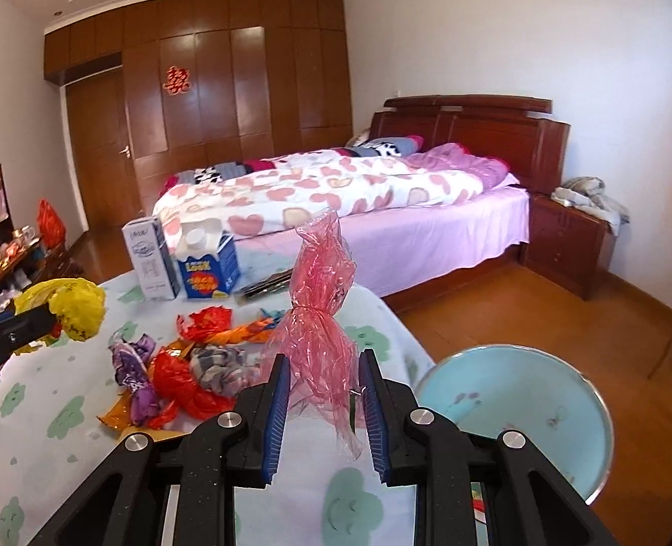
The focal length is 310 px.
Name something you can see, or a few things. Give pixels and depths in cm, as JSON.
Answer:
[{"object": "white carton", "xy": [148, 260], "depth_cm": 40.7}, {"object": "pink cellophane wrapper", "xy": [319, 316], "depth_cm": 13.4}, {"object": "dark flat packet", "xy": [270, 283], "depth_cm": 43.1}, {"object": "light blue trash bin", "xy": [516, 406], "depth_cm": 32.7}, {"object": "blue milk carton", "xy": [208, 265], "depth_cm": 41.9}, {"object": "bed", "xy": [350, 195], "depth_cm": 121.3}]

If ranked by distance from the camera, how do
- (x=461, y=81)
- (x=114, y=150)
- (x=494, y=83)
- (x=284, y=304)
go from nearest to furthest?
(x=284, y=304)
(x=494, y=83)
(x=461, y=81)
(x=114, y=150)

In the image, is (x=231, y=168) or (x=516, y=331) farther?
(x=231, y=168)

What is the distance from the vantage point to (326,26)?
2.997 meters

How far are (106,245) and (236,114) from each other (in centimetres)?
201.3

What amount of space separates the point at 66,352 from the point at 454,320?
1402mm

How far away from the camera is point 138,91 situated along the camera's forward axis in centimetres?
238.5

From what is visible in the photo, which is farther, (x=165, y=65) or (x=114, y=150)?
(x=114, y=150)

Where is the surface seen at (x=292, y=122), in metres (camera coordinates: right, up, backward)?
(-0.494, 1.794, -3.363)

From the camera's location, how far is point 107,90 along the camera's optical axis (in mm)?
2439

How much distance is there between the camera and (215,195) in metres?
1.214

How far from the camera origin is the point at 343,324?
351mm

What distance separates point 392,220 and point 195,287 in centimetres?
92.6

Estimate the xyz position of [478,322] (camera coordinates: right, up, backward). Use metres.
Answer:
(0.663, -0.225, -1.321)

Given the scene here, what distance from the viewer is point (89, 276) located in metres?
1.983

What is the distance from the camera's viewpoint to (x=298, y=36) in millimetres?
2910

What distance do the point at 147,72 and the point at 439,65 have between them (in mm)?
2921

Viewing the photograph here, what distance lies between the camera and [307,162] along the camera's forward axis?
181.9cm
